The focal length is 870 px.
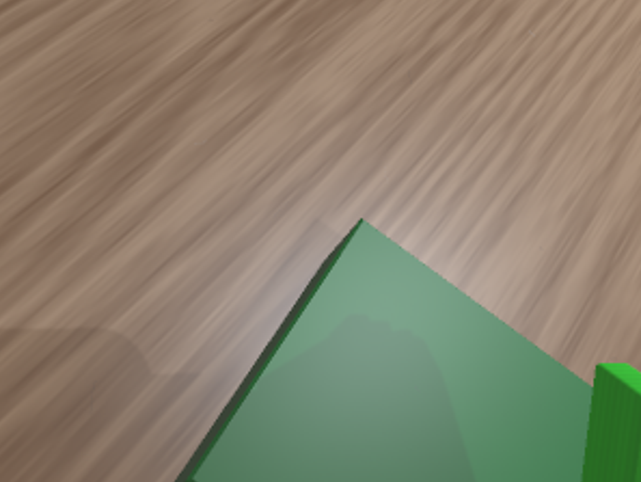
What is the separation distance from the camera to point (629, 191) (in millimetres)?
307

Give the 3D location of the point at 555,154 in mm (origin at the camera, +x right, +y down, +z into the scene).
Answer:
(76, -28, 302)

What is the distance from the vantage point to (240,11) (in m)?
0.275

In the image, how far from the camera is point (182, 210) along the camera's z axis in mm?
227

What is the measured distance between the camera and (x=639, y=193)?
0.309 m

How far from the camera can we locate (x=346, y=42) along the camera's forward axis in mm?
288

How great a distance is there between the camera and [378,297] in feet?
0.685

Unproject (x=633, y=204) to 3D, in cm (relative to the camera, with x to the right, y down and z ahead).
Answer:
(10.2, -1.2, 30.4)

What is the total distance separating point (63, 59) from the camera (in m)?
0.236

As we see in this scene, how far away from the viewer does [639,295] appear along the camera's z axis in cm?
28.3
